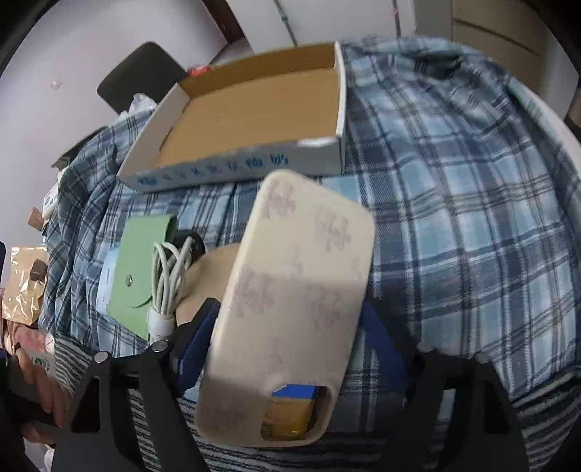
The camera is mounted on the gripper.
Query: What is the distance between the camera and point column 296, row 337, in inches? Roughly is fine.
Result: Roughly 4 in.
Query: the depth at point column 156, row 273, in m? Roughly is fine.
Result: Roughly 0.13 m.
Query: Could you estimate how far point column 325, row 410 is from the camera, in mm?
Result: Roughly 91 mm.
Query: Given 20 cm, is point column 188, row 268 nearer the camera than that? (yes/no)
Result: Yes.
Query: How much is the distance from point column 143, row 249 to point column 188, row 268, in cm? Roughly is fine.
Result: Roughly 5 cm.
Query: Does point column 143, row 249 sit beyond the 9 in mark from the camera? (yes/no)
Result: No.
